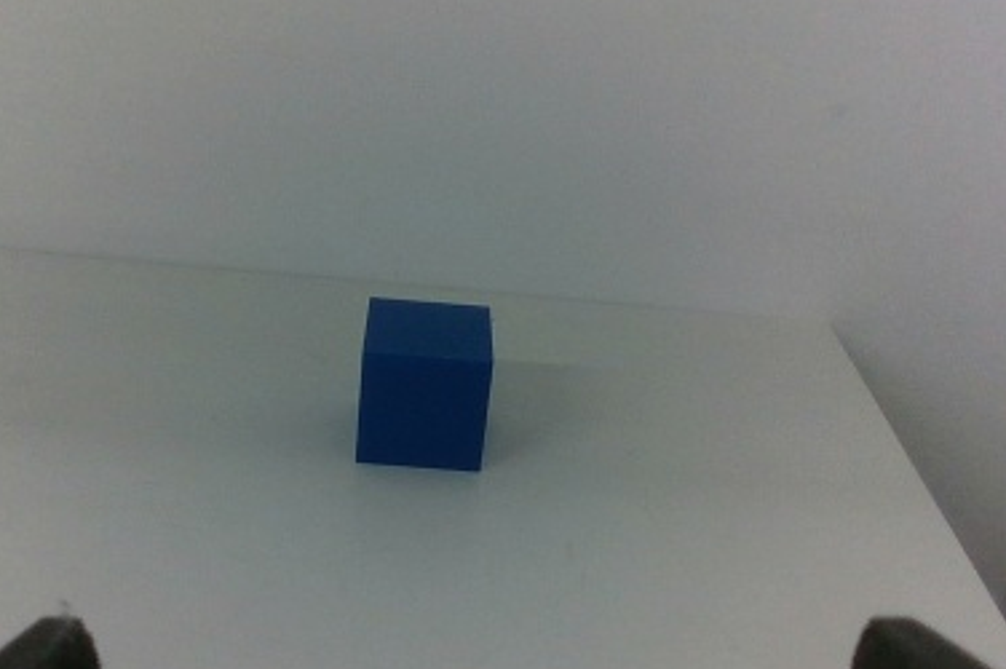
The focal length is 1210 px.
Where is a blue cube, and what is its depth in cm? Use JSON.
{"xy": [429, 338], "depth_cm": 47.5}
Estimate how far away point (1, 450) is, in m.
0.476
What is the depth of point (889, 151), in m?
0.605
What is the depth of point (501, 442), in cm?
51.6
